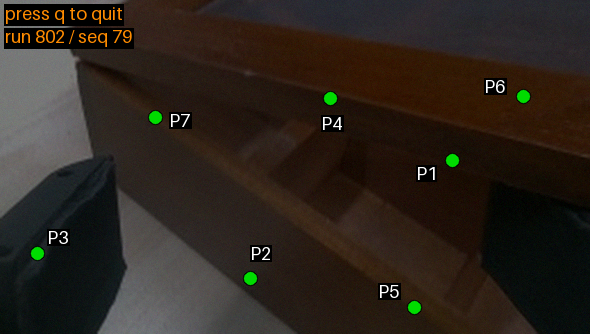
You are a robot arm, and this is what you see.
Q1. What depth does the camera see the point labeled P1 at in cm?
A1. Around 8.2cm

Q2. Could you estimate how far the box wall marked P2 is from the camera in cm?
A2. Around 15.2cm

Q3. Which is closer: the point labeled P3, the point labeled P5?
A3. The point labeled P3

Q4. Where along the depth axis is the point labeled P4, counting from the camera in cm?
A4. Around 8.9cm

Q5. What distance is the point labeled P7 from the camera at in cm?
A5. Around 13.4cm

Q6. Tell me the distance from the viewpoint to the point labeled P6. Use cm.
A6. Around 8.4cm

